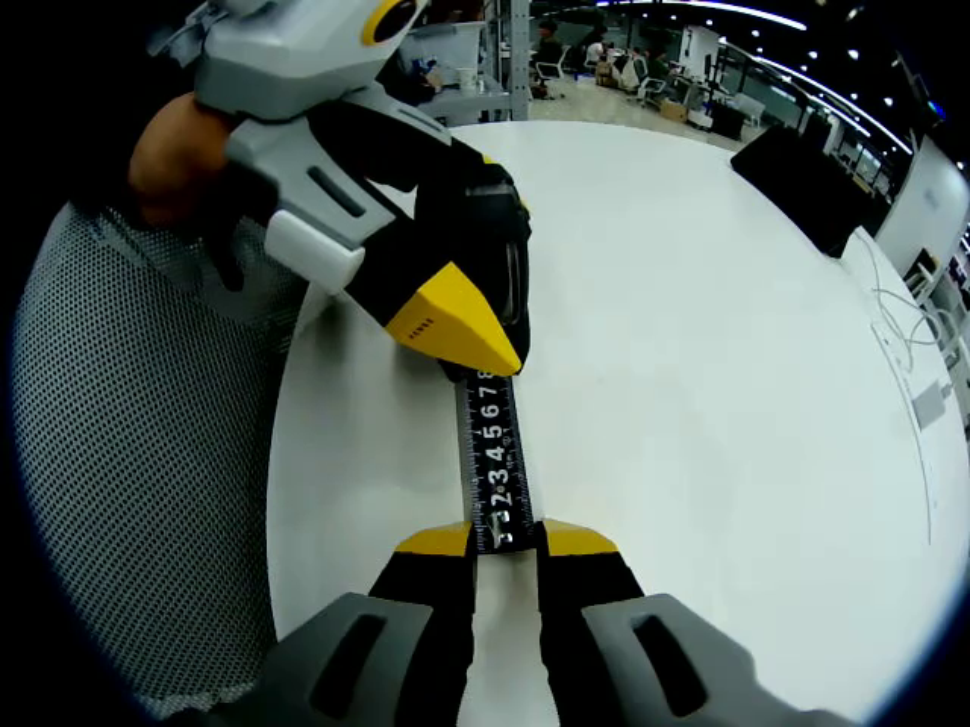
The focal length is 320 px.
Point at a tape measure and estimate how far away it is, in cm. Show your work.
Pixel: (493, 465)
Edge pixels: (462, 467), (524, 457)
Span in the image = √((524 - 462)² + (467 - 457)²) = 63 px
Physical span ≈ 2.7 cm
Depth = focal length × physical span / span in the image = 320 × 2.7 / 63 = 13.7 cm
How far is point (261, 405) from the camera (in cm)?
16.6
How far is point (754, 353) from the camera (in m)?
0.164
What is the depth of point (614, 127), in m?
0.381
